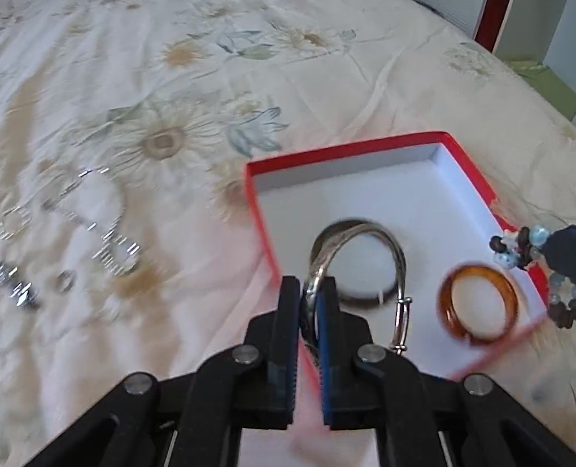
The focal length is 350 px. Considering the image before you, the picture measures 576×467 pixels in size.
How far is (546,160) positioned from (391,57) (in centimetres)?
26.0

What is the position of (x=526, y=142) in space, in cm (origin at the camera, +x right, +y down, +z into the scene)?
(28.9, -10.3, 33.8)

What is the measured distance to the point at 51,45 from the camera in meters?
0.490

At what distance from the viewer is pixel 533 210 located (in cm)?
29.2

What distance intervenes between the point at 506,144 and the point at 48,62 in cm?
71.7

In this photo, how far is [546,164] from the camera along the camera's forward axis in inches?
12.60

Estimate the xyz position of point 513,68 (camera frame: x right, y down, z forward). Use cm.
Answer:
(103.6, -73.7, 121.3)

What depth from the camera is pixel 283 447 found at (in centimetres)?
19.5

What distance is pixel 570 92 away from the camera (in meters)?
1.186

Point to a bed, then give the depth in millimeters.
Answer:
(200, 53), 447 millimeters

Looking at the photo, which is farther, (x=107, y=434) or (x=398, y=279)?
(x=398, y=279)

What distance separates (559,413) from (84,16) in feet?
3.337

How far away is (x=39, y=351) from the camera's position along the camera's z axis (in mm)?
222

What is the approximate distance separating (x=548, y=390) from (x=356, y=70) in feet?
1.392

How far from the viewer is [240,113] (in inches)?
14.12

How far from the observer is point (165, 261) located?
0.270 meters

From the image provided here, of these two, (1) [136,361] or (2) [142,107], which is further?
(2) [142,107]

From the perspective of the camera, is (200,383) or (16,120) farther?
(16,120)
